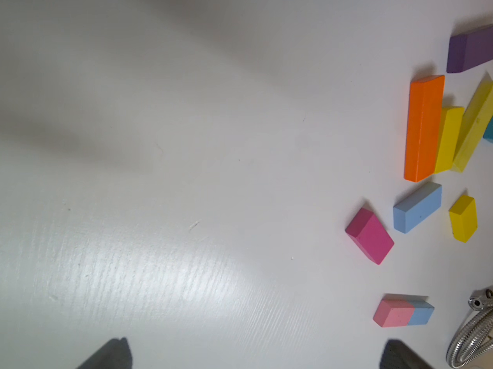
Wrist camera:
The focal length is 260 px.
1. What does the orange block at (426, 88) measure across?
2.9 cm
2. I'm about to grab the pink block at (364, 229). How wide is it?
3.1 cm
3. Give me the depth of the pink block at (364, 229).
24.8 cm
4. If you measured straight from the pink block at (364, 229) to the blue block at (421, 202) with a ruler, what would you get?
8.5 cm
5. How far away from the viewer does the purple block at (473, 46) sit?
23.8 cm
